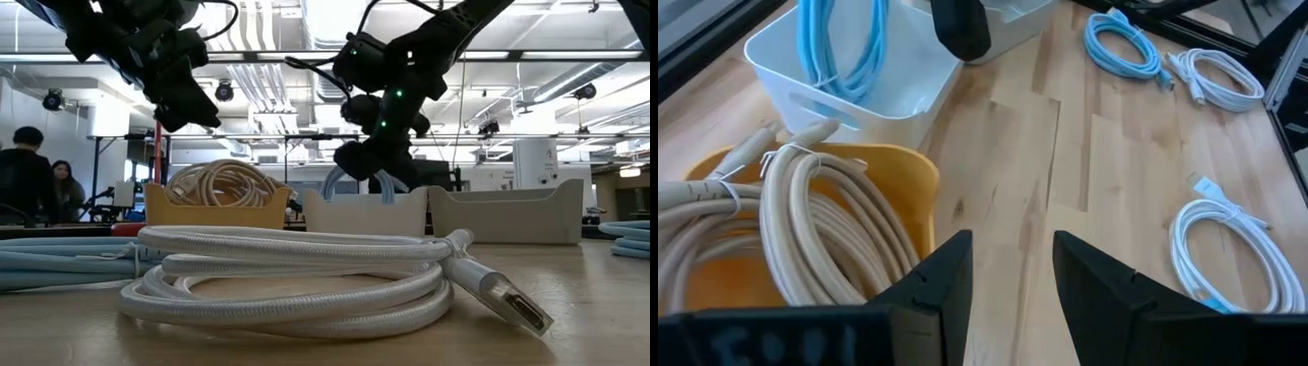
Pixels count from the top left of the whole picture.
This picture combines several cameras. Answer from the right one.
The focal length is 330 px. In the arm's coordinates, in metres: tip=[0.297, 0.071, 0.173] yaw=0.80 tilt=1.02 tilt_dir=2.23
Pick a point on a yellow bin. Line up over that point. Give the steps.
Yellow bin: pixel (920, 188)
Spot straight below the gripper: (947, 351)
Gap right in the image: about -0.036 m
Gap up in the image: about 0.095 m
Image right, in the arm's axes = (cos(yaw), sin(yaw)) = (cos(0.80), sin(0.80)) = (0.697, 0.717)
Image up, in the arm's axes = (-sin(yaw), cos(yaw)) = (-0.717, 0.697)
Move = gap right * image right + gap up * image up = -0.036 * (0.697, 0.717) + 0.095 * (-0.717, 0.697) = (-0.093, 0.040) m
Goal = tip + move = (0.297, 0.071) + (-0.093, 0.040) = (0.204, 0.111) m
Length of the move = sqrt((-0.093)^2 + 0.040^2) = 0.101 m
Already lined up (within 0.02 m)? 0.101 >= 0.02, so no
